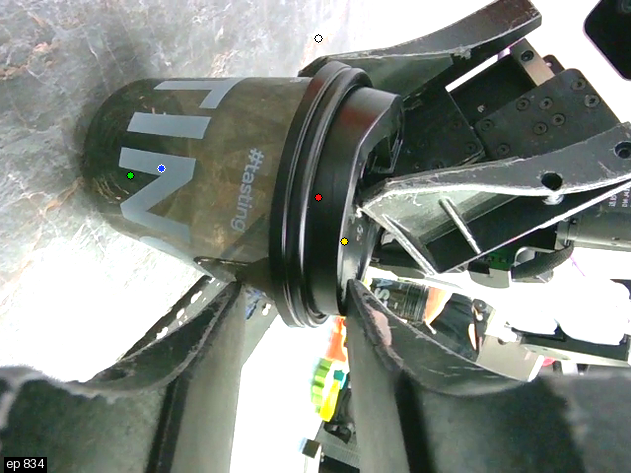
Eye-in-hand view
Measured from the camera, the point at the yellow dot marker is 12.9 cm away.
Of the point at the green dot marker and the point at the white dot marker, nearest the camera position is the point at the green dot marker.
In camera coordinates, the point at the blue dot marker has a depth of 13.8 cm.
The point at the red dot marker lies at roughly 12.3 cm from the camera.
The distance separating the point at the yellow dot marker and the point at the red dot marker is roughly 1.6 cm.
